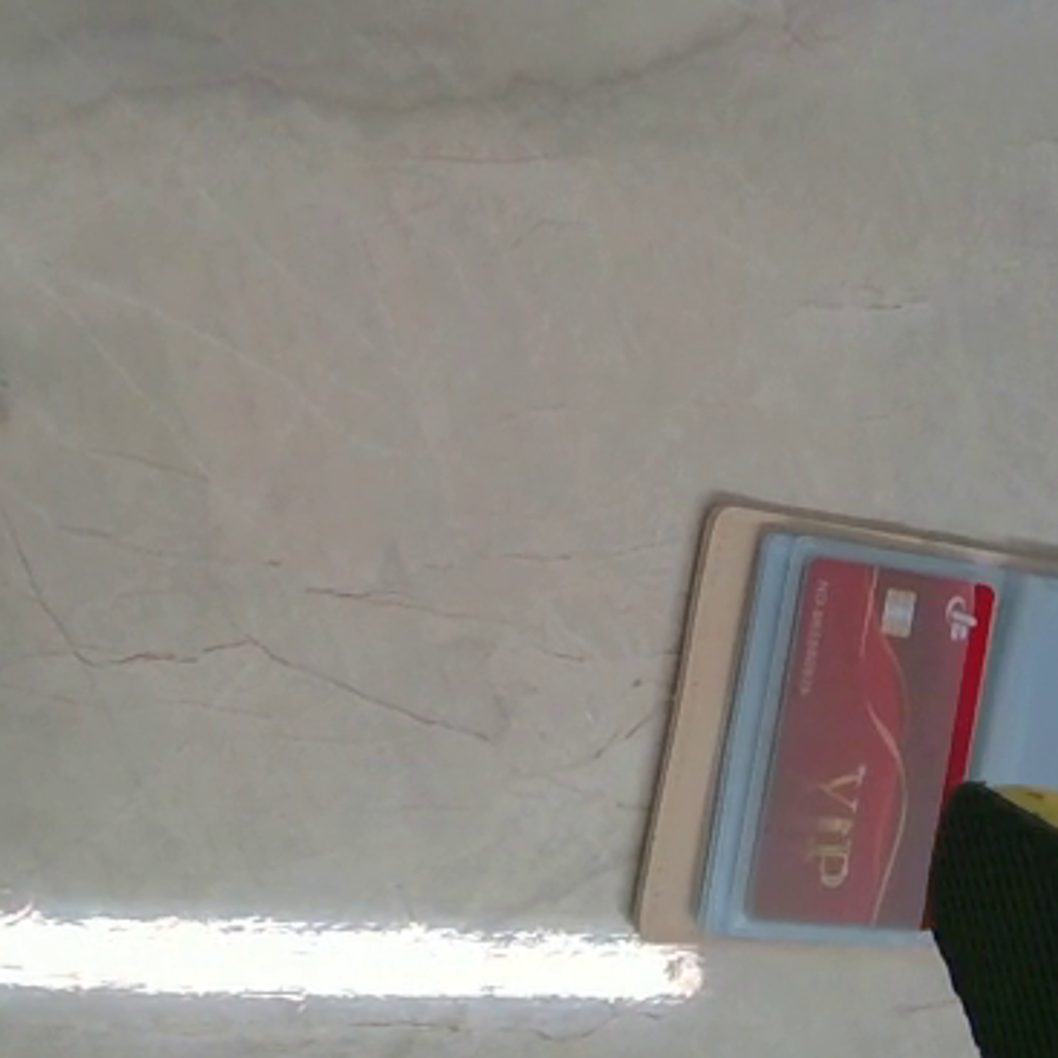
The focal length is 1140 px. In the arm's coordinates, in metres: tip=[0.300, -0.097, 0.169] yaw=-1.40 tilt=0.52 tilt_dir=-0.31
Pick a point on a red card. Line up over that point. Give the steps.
Red card: at (869, 733)
Where the gripper would land: (188, 587)
Error right in the image ≈ 0.160 m
Error up in the image ≈ -0.041 m
Image right, in the arm's axes = (cos(yaw), sin(yaw)) = (cos(-1.40), sin(-1.40)) = (0.170, -0.985)
Image up, in the arm's axes = (-sin(yaw), cos(yaw)) = (0.985, 0.170)
Move = error right × image right + error up × image up = 0.160 × (0.170, -0.985) + (-0.041) × (0.985, 0.170) = (-0.013, -0.165) m
Target = tip + move = (0.300, -0.097) + (-0.013, -0.165) = (0.287, -0.262) m
Length of the move = √((-0.013)² + (-0.165)²) = 0.166 m
Already lined up (within 0.02 m)? 0.166 ≥ 0.02, so no
